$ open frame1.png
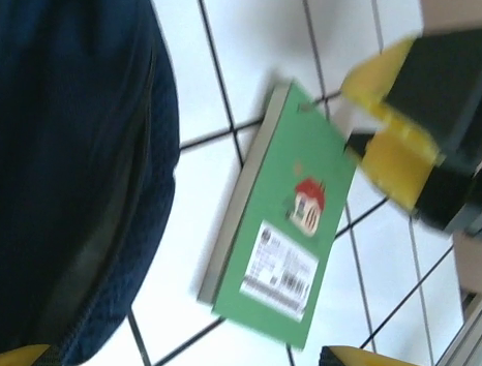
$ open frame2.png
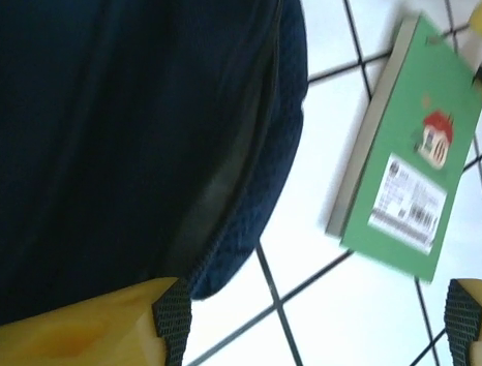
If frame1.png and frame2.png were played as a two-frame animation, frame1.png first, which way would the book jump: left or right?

right

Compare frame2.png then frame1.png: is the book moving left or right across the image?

left

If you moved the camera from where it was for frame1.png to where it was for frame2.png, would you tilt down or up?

down

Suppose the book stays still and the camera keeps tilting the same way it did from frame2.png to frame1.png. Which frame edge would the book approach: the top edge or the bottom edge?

the bottom edge

